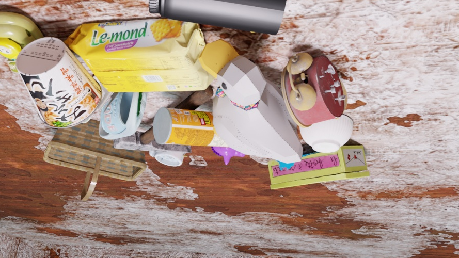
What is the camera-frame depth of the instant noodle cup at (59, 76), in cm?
82.2
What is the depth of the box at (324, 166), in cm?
118.5
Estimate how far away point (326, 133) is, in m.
1.023
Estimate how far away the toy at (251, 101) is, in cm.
84.4
